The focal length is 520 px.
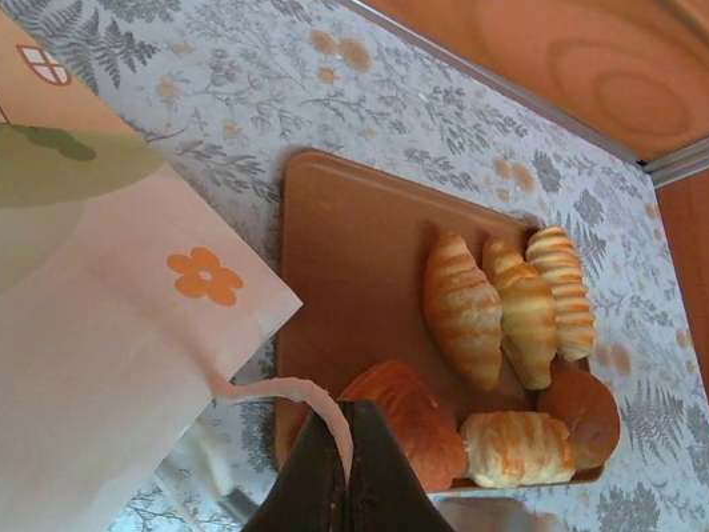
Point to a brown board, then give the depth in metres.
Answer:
(347, 232), 0.448 metres

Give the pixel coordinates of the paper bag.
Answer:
(40,326)

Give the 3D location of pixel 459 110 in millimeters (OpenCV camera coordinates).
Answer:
(123, -184, 609)

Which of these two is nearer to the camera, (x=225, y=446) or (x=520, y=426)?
(x=225, y=446)

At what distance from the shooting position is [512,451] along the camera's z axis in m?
0.425

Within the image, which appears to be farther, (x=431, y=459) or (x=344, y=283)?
(x=344, y=283)

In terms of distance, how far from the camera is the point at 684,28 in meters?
0.645

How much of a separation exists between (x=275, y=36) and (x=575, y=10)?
38.0 centimetres

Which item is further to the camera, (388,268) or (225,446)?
(388,268)

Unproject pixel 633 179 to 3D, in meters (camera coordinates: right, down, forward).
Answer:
(0.441, -0.138, 0.830)

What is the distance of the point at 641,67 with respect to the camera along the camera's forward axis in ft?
2.325

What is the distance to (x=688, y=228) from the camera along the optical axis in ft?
2.838

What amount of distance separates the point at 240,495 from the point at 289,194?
225 mm

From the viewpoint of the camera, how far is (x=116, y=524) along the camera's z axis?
290 millimetres

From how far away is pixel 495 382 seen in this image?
46.5cm

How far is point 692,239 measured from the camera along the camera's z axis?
2.812ft

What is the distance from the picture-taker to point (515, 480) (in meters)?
0.428

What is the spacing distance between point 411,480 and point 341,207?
0.396 metres

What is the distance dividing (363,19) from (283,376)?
39.8 cm
